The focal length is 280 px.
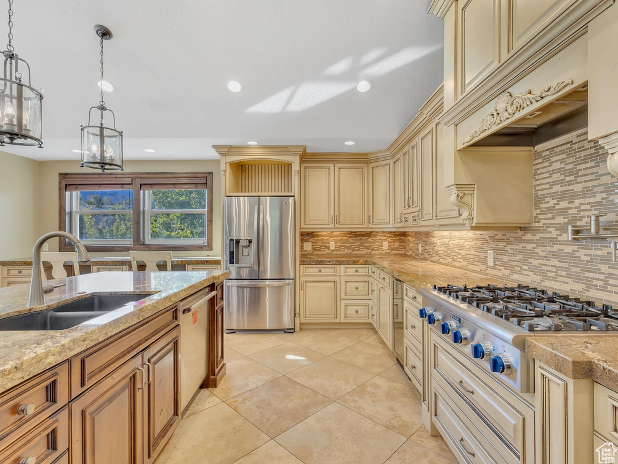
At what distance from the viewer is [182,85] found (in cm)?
279

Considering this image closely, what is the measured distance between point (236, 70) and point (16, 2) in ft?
5.23

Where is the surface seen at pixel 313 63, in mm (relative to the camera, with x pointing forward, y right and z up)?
(2578, 40, 1521)

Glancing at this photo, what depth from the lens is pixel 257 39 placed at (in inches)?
93.8

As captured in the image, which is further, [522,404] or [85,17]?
[85,17]

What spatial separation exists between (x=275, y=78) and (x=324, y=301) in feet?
8.67

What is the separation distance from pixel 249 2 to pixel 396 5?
3.53 ft

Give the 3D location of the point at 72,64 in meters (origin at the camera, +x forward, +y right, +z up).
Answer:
(2.57, -2.14, 1.51)

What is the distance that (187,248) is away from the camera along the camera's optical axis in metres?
4.39

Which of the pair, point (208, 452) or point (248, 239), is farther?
point (248, 239)

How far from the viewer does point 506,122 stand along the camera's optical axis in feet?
4.22

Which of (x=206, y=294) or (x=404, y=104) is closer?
(x=206, y=294)

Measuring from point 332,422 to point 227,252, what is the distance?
7.55ft

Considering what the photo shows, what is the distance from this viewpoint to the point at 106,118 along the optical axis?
3.13 m

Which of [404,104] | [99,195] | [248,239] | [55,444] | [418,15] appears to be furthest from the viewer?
[99,195]

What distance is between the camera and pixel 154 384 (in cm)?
145

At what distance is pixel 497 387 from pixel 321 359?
1.96 meters

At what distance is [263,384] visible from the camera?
2343mm

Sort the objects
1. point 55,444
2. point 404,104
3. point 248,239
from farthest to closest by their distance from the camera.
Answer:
1. point 248,239
2. point 404,104
3. point 55,444

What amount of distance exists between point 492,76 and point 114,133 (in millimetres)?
2369

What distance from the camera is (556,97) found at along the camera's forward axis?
3.47 feet

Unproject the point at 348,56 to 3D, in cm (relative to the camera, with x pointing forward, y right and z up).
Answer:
(250, 34, 154)

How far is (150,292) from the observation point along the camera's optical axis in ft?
5.52
